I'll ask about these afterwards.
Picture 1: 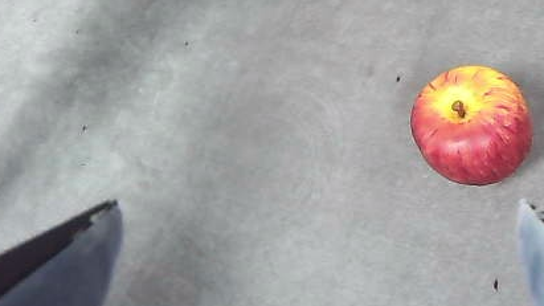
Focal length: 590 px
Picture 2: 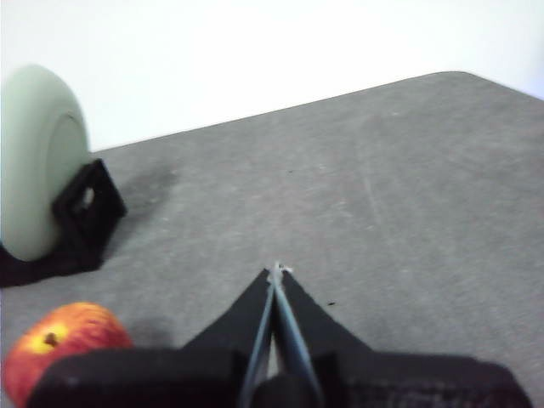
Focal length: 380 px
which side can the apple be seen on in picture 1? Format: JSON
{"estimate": "right"}
